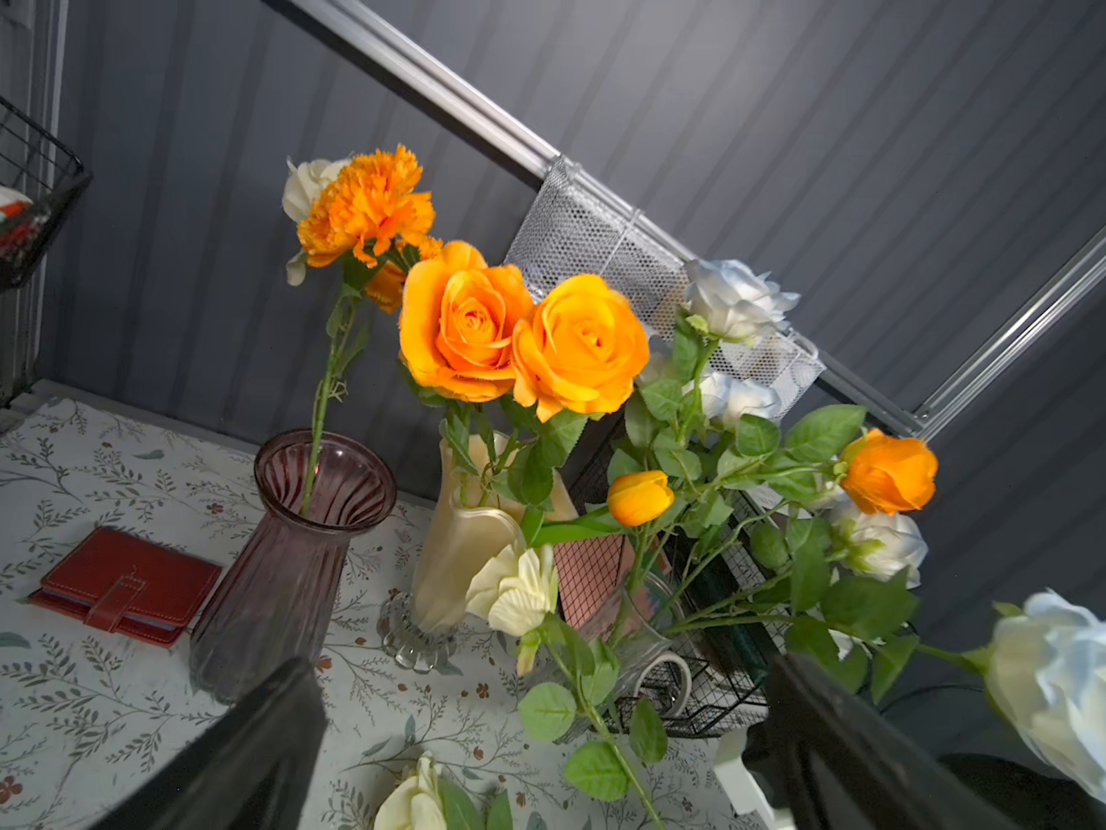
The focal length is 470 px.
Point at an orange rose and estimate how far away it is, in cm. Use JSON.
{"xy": [579, 344], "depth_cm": 22.8}
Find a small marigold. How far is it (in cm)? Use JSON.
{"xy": [368, 205], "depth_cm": 22.3}
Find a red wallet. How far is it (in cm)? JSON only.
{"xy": [123, 583], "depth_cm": 38.4}
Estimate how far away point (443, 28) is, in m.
0.42
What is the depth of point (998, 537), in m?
0.66
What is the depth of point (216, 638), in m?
0.36
